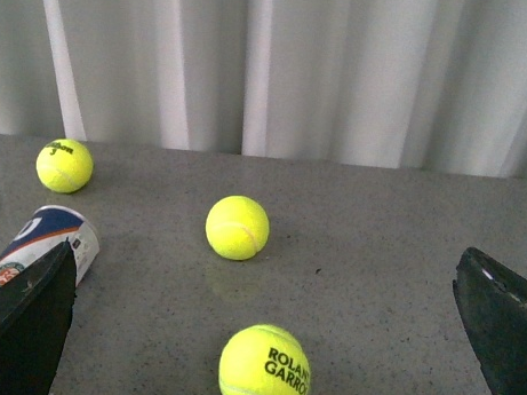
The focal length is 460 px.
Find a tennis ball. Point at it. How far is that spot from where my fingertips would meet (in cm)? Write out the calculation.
Where the fingertips would meet: pixel (256, 258), depth ≈ 10.0 cm
Tennis ball: pixel (264, 378), depth ≈ 30.6 cm
Forward = object depth - fingertip depth = 30.6 - 10.0 = 20.6 cm
Right of the fingertips ≈ 2.1 cm
Down from the fingertips ≈ 12.8 cm
Straight-line distance = sqrt(forward^2 + right^2 + down^2) = sqrt(20.6^2 + 2.1^2 + 12.8^2) = 24.3 cm
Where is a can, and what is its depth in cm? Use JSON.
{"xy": [54, 224], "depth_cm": 42.1}
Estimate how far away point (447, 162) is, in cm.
68.9
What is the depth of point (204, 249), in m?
0.51
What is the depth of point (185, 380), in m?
0.37
